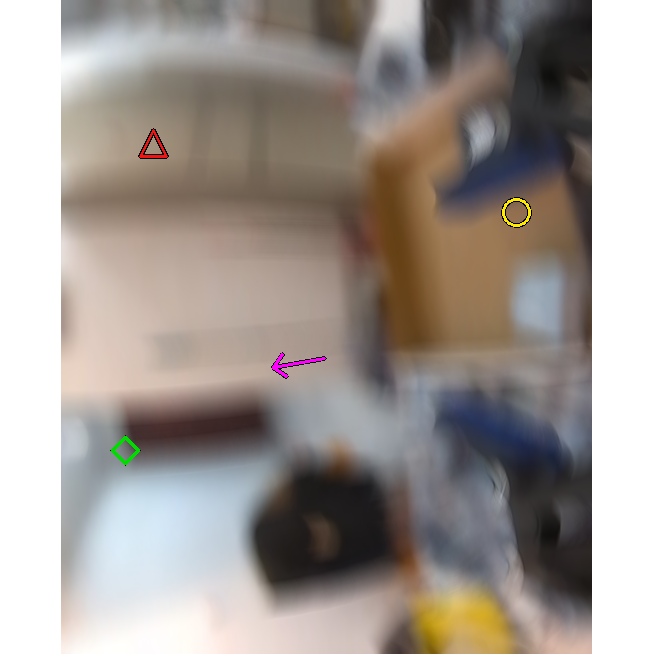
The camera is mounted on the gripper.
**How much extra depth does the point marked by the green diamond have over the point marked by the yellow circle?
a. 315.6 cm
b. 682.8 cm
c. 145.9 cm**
a.

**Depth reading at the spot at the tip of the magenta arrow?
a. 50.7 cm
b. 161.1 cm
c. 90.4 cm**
b.

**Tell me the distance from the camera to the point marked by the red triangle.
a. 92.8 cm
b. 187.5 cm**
a.

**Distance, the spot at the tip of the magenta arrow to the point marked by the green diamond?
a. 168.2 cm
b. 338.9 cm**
b.

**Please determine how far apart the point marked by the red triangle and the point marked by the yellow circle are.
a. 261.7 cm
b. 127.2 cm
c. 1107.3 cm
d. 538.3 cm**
b.

